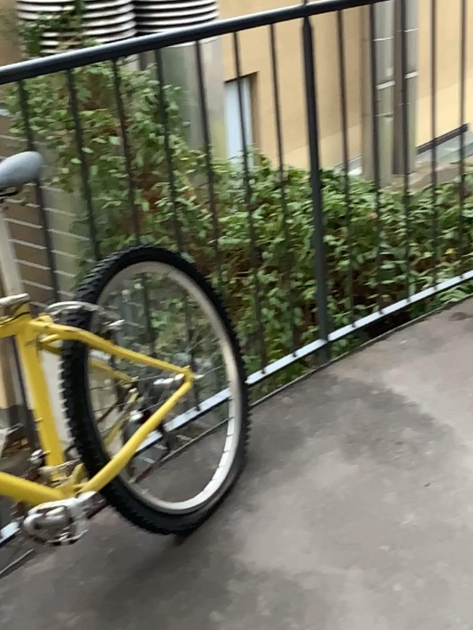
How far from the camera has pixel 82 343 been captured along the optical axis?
206 centimetres

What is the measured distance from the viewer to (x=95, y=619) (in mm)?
1972

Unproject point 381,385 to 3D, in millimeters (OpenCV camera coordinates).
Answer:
(401, 194, 2750)

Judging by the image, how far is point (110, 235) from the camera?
89.0 inches

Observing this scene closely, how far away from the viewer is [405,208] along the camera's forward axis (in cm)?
305

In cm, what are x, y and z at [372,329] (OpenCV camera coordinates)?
(41, 4, 301)

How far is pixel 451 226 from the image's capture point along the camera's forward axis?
322 centimetres

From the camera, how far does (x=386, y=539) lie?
2149 mm

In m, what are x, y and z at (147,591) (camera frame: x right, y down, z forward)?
(-0.18, 0.56, 2.04)

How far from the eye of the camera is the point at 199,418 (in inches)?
96.0

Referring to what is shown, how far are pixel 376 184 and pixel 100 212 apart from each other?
103cm

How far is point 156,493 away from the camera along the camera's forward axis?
2.31m

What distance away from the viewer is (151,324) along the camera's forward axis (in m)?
2.33
